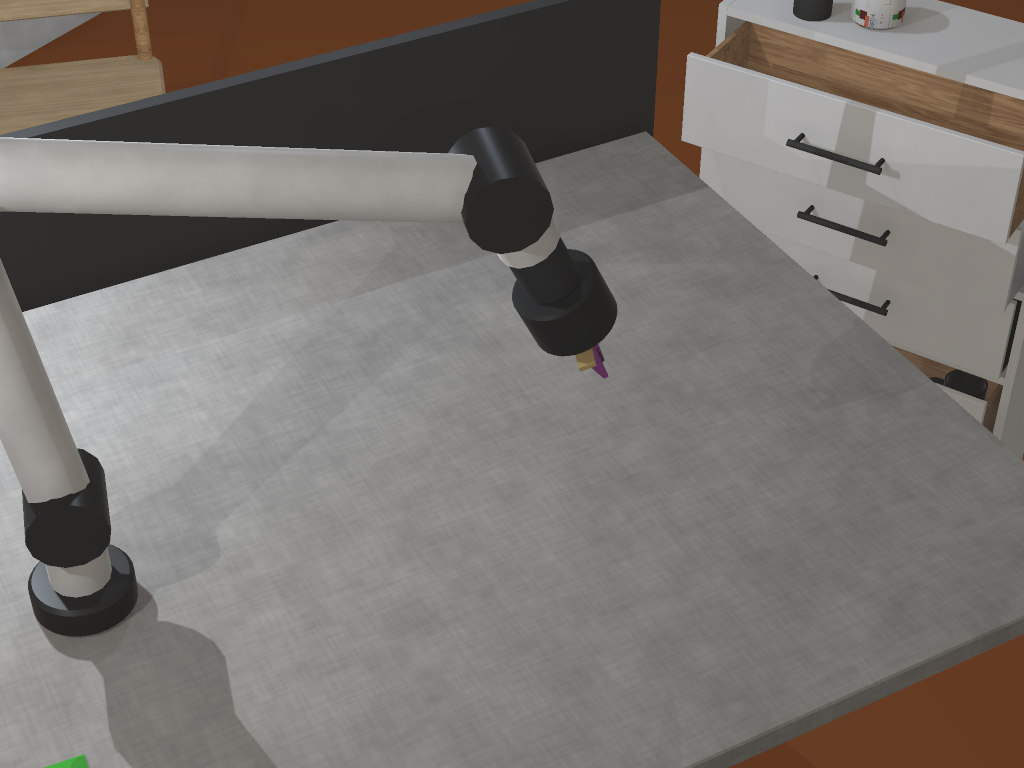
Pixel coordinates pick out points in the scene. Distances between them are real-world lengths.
I'm wondering how far point x=775, y=148 is from point x=89, y=479.
4.6 ft
please estimate depth for point x=113, y=576
5.5 ft
depth of point x=620, y=265
7.0 ft
Between point x=20, y=473 and point x=851, y=170, which is further from where the shot was taken?
Point x=851, y=170
is point x=985, y=113 further away than 16 ft from cam
Reply YES or NO.
NO
How far back from the lens is point x=775, y=148?
8.9 ft
Tell me the distance from the camera to point x=89, y=479.
5.3 ft
